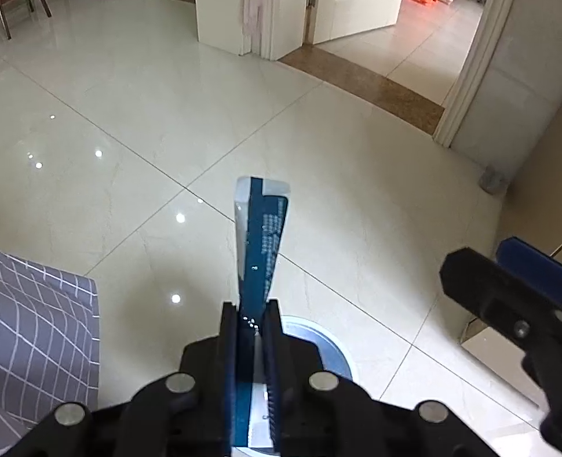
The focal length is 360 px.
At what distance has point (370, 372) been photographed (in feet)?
2.590

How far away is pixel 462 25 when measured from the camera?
7.377 ft

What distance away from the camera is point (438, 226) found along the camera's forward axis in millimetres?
1057

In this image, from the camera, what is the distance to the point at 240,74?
1.433 meters

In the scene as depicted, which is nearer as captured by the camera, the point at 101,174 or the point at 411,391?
the point at 411,391

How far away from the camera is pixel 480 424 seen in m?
0.716

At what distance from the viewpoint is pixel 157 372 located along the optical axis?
0.738 metres

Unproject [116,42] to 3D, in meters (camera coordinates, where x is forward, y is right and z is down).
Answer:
(1.591, -0.865, -1.011)

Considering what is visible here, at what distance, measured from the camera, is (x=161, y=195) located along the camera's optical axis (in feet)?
3.360

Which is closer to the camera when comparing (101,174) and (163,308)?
(163,308)

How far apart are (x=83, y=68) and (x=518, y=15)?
183.1 centimetres

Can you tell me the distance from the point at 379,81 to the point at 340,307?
1117 millimetres

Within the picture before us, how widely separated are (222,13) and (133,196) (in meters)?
0.978

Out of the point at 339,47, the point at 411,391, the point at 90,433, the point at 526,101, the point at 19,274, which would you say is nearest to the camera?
the point at 90,433

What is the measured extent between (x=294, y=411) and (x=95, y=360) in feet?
1.508

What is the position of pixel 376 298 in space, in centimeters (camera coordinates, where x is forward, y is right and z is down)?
(90.1, 25.2, 18.1)

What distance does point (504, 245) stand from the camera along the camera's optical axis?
0.164 m

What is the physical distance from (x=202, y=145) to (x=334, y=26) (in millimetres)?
1078

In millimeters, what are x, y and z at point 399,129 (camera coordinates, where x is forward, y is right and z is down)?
(1309, 468, -381)

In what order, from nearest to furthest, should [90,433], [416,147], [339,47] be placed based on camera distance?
[90,433]
[416,147]
[339,47]

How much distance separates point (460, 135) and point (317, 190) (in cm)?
64.6

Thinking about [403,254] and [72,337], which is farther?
[403,254]

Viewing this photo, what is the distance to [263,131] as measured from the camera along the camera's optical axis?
4.017ft
